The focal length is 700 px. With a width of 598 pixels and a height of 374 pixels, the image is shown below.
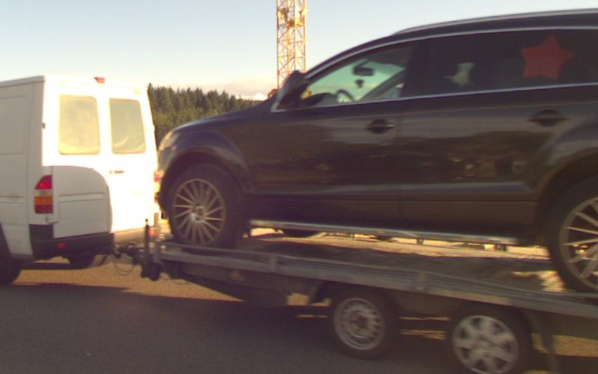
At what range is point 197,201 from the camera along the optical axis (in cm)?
694

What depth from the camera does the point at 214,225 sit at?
7146 mm

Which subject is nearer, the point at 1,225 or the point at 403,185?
the point at 403,185

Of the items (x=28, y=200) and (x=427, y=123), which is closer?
(x=427, y=123)

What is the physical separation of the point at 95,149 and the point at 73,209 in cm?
62

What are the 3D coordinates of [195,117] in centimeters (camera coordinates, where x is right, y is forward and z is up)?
(-103, 699, 67)

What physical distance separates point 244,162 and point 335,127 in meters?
2.54

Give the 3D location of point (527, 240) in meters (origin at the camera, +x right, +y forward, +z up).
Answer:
(1.35, 4.74, -0.31)

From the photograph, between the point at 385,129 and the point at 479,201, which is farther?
the point at 385,129

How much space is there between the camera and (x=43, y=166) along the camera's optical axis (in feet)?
22.2

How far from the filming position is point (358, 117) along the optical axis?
5.26 m

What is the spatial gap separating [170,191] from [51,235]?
5.49 feet

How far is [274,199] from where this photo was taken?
6.00 m

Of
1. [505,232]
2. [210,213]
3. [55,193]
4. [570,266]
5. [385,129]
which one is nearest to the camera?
[505,232]

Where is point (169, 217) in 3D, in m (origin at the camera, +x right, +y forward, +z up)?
(-1.21, 6.53, -0.28)

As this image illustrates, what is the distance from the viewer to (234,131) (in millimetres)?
7574

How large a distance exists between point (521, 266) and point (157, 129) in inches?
124

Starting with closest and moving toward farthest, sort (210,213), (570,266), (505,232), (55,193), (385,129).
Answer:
(505,232) < (385,129) < (570,266) < (55,193) < (210,213)

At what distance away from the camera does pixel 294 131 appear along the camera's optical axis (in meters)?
5.82

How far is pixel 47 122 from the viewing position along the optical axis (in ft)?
22.3

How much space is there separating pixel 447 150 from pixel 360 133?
2.15 feet

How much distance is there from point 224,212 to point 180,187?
85 cm

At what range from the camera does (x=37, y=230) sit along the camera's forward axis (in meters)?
6.84
